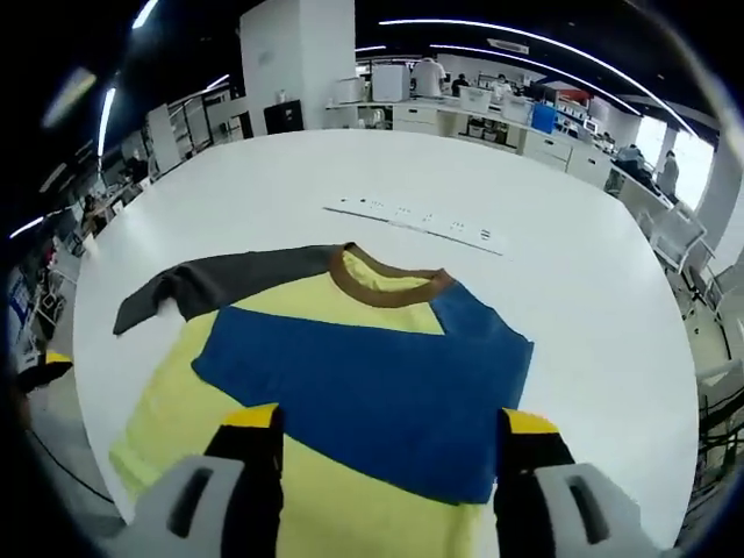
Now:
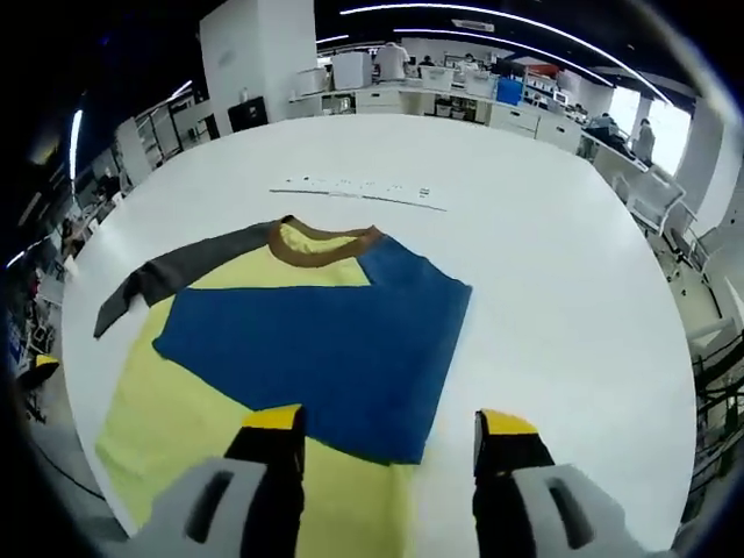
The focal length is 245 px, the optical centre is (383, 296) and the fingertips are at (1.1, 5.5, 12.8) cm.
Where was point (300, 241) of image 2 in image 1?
[367, 275]
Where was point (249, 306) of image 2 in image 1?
[313, 341]
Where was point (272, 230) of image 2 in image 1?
[334, 257]
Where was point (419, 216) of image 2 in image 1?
[478, 259]
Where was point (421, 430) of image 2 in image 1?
[488, 474]
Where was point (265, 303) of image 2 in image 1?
[330, 341]
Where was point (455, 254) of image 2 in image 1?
[510, 298]
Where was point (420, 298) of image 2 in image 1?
[490, 352]
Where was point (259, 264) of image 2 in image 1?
[321, 294]
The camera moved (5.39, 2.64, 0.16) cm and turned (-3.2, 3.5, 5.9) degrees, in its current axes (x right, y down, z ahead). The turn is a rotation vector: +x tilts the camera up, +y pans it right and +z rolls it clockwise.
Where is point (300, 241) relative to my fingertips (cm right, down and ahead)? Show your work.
In image 1: (367, 275)
Lens distortion: too large to triangulate
Estimated depth ~ 25.4 cm
Right of the camera ~ -9.1 cm
Down from the camera ~ -6.0 cm
Offset = (right, down, depth) - fingertips = (-9.1, -6.0, 25.4) - (1.1, 5.5, 12.8) = (-10.2, -11.5, 12.6) cm
Between the fingers? no
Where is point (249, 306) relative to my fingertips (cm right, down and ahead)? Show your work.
In image 1: (313, 341)
Lens distortion: too large to triangulate
Estimated depth ~ 20.4 cm
Right of the camera ~ -12.5 cm
Down from the camera ~ 0.9 cm
Offset = (right, down, depth) - fingertips = (-12.5, 0.9, 20.4) - (1.1, 5.5, 12.8) = (-13.6, -4.6, 7.6) cm
Between the fingers? no
